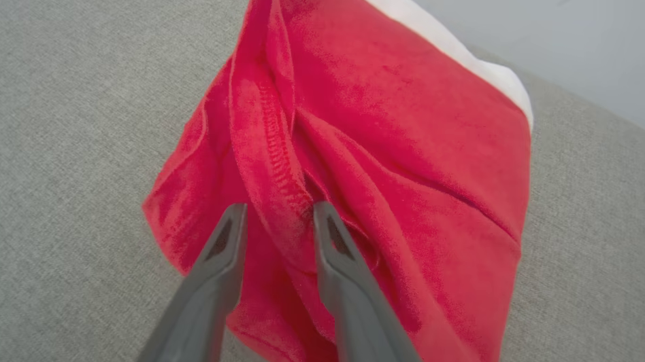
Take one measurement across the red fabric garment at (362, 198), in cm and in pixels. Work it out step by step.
Physical span ~ 15.6 cm
Edges: (211, 85), (508, 306)
Span in pixels = sqrt((508 - 211)**2 + (306 - 85)**2) = 370 px
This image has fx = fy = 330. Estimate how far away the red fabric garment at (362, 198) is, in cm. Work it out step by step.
Depth = focal length * physical span / span in pixels = 330 * 15.6 / 370 = 13.9 cm
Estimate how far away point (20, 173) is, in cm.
17.3
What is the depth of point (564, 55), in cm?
34.3
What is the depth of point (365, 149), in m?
0.14
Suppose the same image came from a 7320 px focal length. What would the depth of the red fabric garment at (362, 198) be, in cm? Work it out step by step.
Depth = focal length * physical span / span in pixels = 7320 * 15.6 / 370 = 308.6 cm
